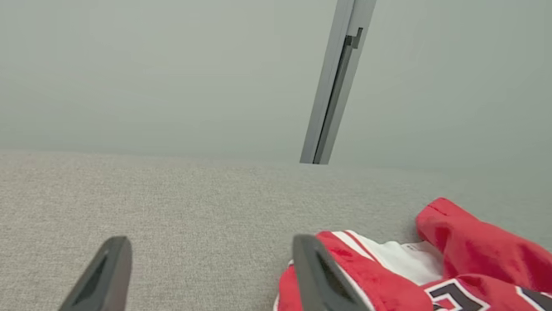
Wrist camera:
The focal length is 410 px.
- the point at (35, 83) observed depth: 0.63 metres
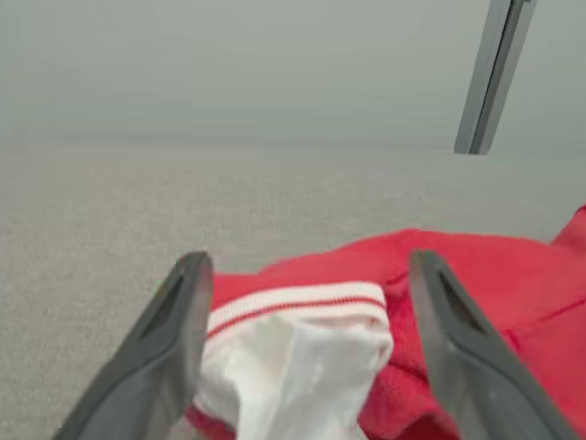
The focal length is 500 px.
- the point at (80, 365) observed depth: 0.24 metres
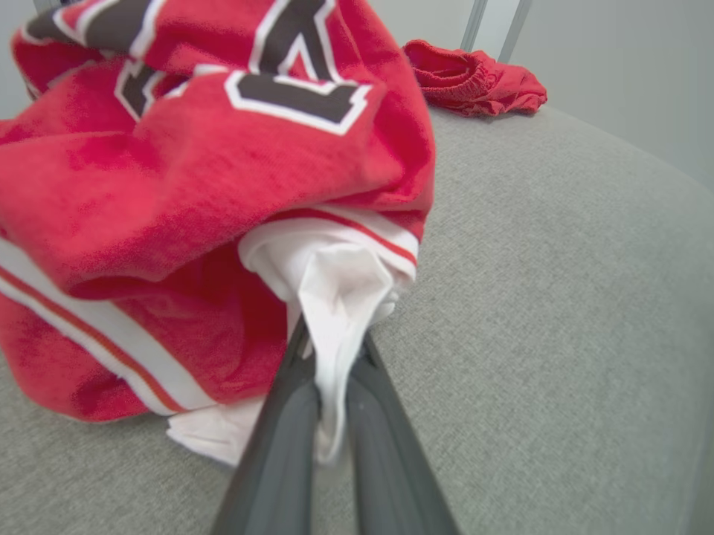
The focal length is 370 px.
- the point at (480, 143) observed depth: 0.33 metres
